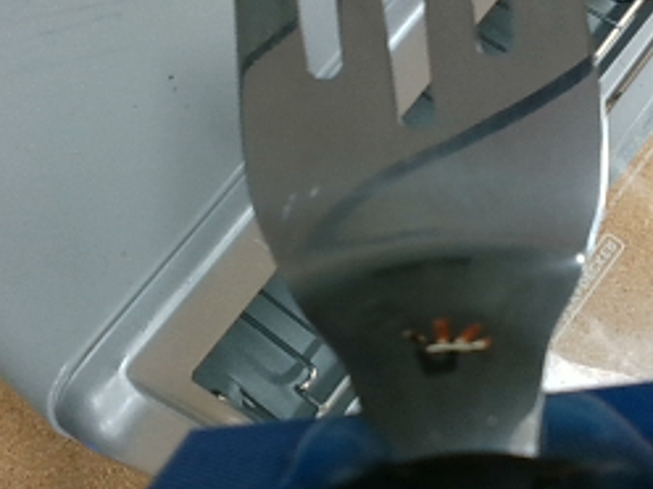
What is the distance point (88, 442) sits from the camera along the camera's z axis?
202mm

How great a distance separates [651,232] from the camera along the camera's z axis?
43.9 cm

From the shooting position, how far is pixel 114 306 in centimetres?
20.3

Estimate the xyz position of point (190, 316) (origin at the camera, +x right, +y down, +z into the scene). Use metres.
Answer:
(-0.035, 0.019, 0.207)

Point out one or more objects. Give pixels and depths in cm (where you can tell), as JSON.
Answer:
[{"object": "spatula", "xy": [419, 177]}, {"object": "rack", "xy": [314, 374], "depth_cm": 31.1}]

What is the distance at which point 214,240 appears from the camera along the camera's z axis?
0.675 ft

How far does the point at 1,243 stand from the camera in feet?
0.701

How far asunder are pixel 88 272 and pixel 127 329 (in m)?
0.019

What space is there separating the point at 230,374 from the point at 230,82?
0.137 meters

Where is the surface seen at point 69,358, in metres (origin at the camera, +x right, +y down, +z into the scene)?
(-0.063, 0.028, 0.201)

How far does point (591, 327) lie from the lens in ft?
1.400

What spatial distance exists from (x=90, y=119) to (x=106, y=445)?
0.282 feet

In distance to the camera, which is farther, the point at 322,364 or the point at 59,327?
the point at 322,364

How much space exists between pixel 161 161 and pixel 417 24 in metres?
0.077

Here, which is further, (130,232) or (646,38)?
(646,38)

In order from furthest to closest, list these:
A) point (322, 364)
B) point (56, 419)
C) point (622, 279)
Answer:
point (622, 279)
point (322, 364)
point (56, 419)

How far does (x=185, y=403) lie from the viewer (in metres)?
0.221

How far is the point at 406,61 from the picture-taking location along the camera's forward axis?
21.7 cm
